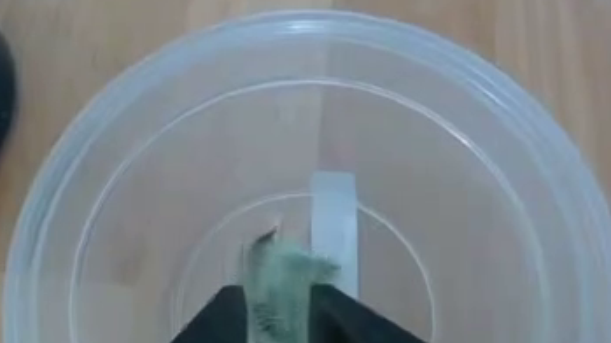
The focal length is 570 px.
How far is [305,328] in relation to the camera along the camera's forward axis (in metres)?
0.132

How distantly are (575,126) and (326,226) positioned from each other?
0.073 meters

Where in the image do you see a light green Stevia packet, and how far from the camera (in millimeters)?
(279, 342), 132 millimeters

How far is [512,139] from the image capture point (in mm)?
115

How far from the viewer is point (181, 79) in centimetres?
12.0

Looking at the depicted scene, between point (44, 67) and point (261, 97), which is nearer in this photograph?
point (261, 97)

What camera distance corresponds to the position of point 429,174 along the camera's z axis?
13.9 centimetres

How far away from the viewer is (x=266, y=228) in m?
0.153

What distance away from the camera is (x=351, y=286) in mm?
147

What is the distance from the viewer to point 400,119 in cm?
13.0

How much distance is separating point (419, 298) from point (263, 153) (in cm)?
5.4

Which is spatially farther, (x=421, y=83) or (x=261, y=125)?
(x=261, y=125)

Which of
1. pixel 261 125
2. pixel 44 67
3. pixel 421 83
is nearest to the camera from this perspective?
pixel 421 83

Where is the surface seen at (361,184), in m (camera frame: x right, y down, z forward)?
(0.015, 0.004, 0.157)

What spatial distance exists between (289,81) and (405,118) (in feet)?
0.086

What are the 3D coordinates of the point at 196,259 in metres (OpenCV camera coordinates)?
(-0.029, 0.024, 0.148)

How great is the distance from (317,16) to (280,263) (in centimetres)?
5.9

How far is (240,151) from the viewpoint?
0.143 metres
